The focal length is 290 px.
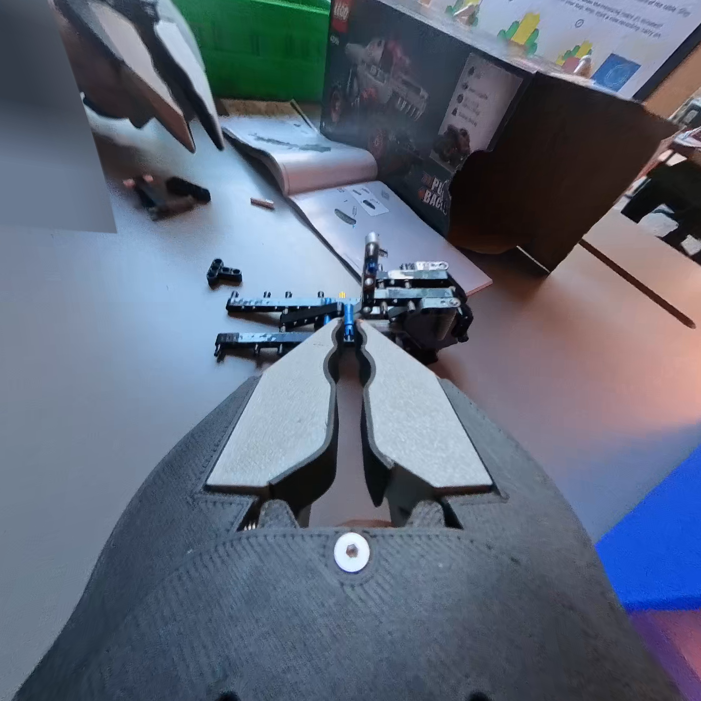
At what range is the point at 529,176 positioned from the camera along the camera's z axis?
0.263 meters

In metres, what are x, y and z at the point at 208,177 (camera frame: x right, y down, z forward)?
(-0.147, -0.179, 0.305)

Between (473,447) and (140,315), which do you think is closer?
(473,447)

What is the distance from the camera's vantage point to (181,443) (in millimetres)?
73

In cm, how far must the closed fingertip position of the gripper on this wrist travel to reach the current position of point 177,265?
16.3

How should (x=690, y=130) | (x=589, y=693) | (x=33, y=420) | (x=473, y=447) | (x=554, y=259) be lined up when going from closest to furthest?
(x=589, y=693)
(x=473, y=447)
(x=33, y=420)
(x=554, y=259)
(x=690, y=130)

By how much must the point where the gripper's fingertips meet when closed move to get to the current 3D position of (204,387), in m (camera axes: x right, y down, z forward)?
(-0.089, 0.037, 0.027)

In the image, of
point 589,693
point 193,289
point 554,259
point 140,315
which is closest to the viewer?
point 589,693

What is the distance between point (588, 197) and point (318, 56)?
1.387 feet

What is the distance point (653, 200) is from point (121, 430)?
89.28 inches

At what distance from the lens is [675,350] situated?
293 millimetres

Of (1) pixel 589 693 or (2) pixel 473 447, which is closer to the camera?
(1) pixel 589 693

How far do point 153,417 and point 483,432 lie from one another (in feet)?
0.558

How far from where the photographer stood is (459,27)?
10.79 inches

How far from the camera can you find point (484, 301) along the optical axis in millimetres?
278

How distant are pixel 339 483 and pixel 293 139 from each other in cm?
40.9

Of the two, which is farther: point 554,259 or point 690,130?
point 690,130

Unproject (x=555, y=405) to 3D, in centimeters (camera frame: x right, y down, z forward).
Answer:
(15.6, 4.2, 22.4)

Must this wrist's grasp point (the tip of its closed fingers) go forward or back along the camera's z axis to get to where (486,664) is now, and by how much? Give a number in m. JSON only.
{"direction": "back", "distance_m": 0.114}

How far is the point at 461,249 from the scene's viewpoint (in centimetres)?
32.0

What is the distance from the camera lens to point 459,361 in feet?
0.759

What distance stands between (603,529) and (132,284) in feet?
1.145

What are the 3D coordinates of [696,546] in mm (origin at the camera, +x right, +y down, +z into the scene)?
(133, 75, 113)

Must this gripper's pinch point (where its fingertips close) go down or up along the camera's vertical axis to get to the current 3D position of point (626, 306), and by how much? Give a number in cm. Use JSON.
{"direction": "up", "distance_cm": 3.4}

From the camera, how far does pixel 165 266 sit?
0.227 meters

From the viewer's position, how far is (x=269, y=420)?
80 millimetres

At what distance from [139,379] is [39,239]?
0.151m
